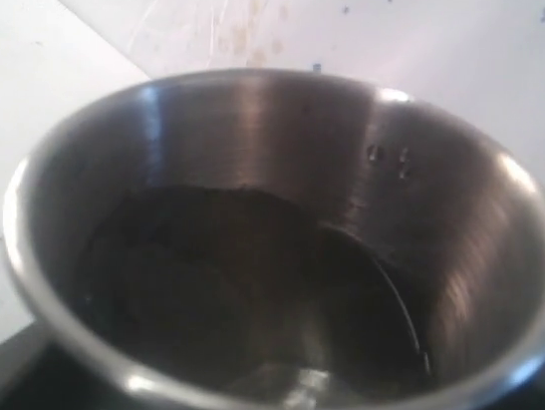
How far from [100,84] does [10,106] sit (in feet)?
0.383

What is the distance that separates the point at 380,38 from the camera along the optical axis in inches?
17.65

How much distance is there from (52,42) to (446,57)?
17.09 inches

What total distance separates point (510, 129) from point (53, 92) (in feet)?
1.491

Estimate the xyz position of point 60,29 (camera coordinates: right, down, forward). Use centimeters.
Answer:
(-25.5, -21.1, 58.9)

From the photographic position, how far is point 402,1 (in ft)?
1.402

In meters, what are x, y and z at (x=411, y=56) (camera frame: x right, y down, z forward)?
(0.123, -0.131, 0.435)

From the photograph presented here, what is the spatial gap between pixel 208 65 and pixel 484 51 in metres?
0.316

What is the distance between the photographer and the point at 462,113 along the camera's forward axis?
0.422 meters

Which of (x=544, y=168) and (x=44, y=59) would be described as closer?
(x=544, y=168)

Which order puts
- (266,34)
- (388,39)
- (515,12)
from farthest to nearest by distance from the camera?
(266,34) > (388,39) > (515,12)

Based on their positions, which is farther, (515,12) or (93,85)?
(93,85)

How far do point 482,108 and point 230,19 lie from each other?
291 millimetres

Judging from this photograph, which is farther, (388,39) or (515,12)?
(388,39)

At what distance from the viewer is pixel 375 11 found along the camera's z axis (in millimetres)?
444

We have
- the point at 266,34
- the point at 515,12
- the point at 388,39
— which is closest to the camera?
the point at 515,12

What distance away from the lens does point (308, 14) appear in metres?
0.488

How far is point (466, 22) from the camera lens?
1.311 feet

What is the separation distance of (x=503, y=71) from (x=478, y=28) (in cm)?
4.0

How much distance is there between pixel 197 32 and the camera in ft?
1.925

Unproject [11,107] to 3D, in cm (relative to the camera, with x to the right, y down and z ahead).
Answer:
(-26.2, -9.8, 49.3)

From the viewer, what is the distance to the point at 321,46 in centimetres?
48.7

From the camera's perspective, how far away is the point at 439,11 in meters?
0.410
